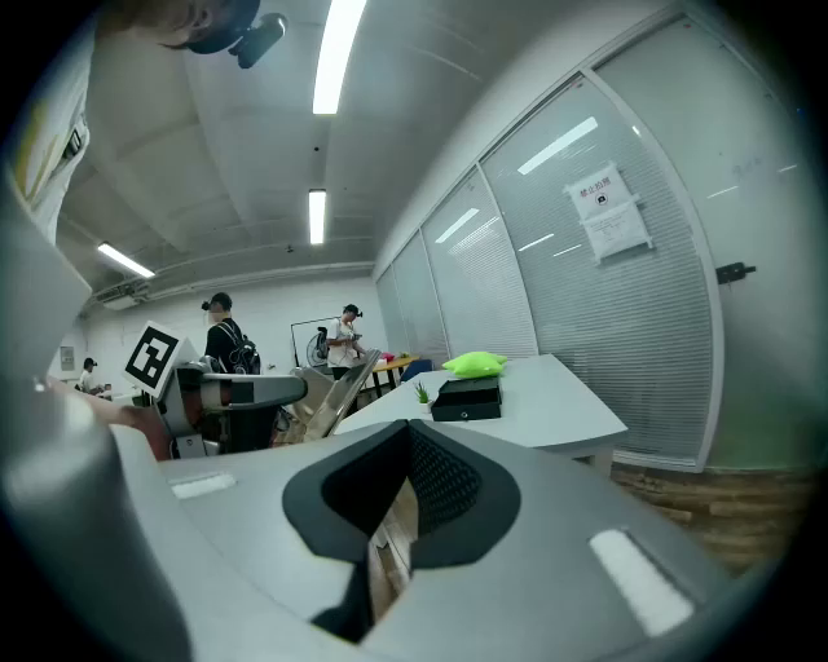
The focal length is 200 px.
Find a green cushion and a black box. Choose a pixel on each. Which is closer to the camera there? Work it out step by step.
Green cushion: at (475, 363), depth ~ 102.7 cm
Black box: at (463, 398), depth ~ 72.0 cm
Comparison: 72.0 < 102.7
Answer: black box
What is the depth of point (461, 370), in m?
1.018
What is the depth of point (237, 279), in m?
2.983
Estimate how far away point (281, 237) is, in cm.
315.5
